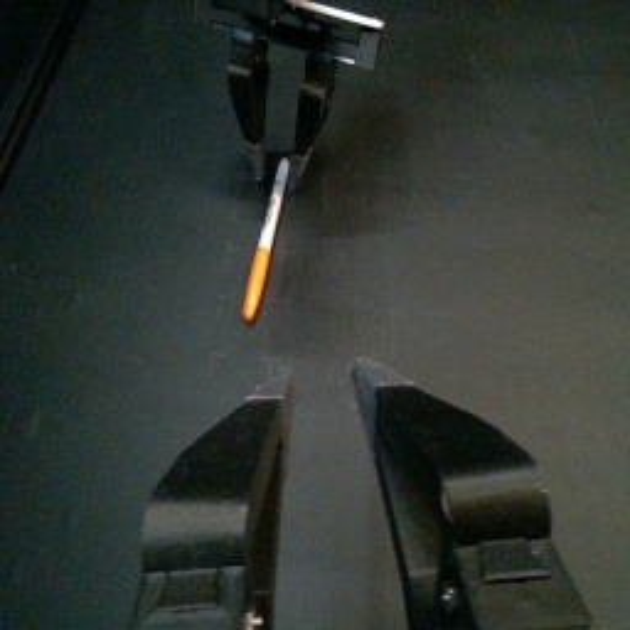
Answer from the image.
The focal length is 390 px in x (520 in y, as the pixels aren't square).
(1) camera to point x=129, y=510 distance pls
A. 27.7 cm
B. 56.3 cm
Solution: A.
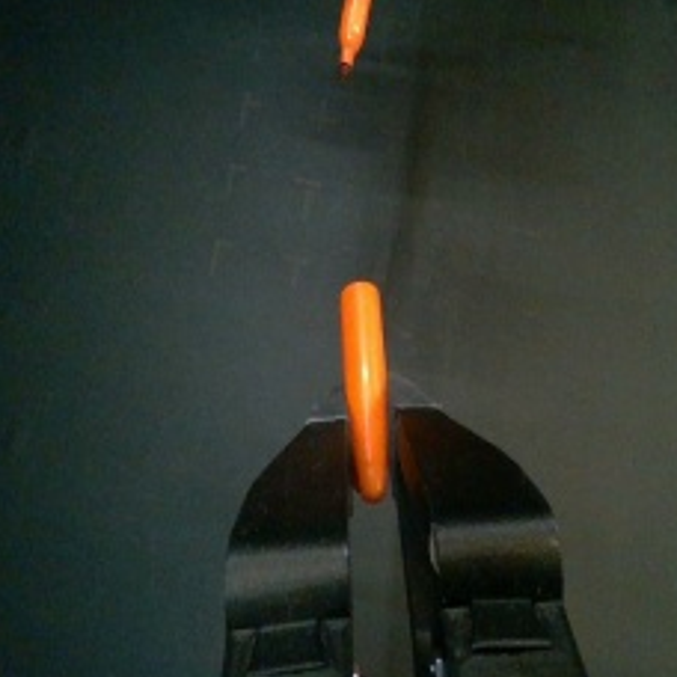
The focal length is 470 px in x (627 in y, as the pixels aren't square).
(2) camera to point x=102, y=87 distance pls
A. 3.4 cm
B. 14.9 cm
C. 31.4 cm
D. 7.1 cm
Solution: C.
